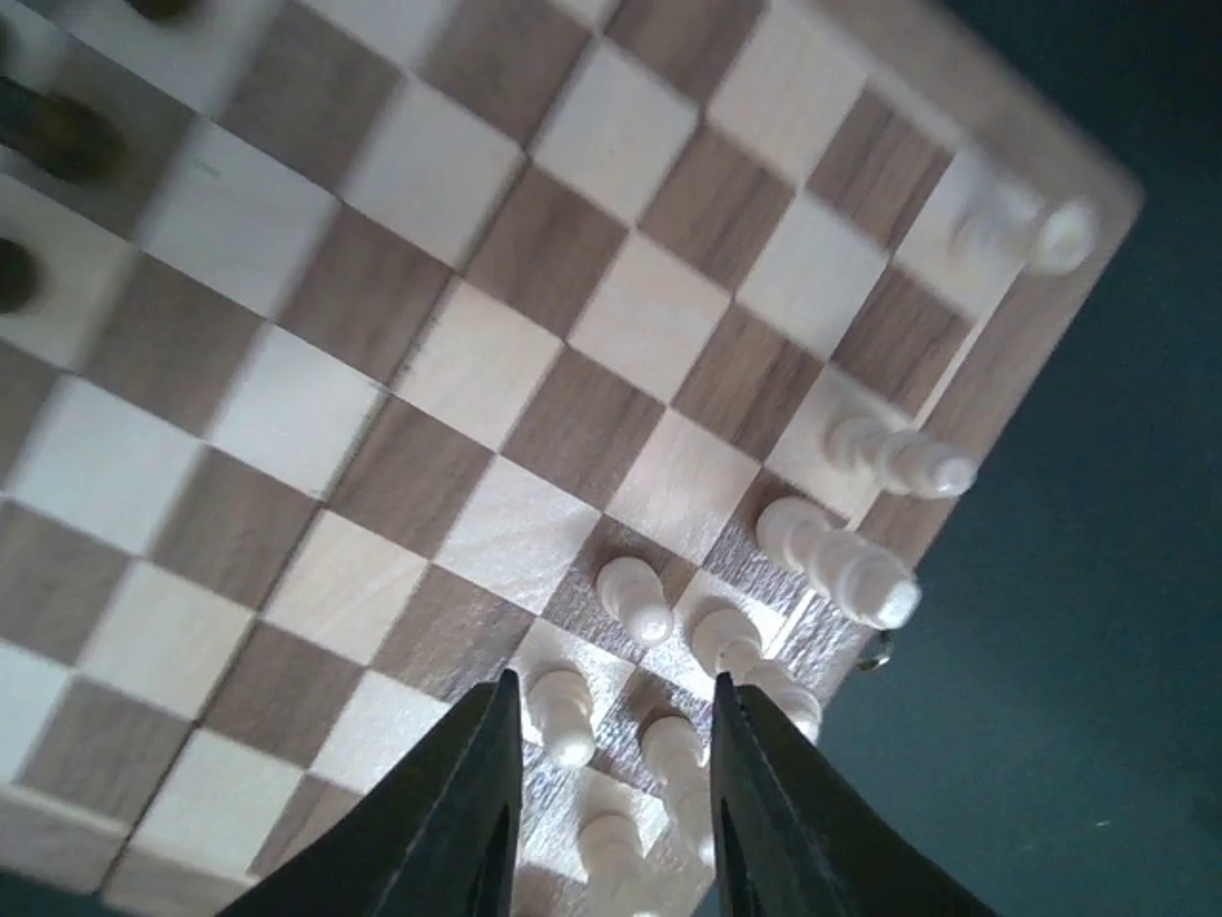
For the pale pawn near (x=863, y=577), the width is 0.014m.
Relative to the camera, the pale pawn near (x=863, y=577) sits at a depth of 0.149m.
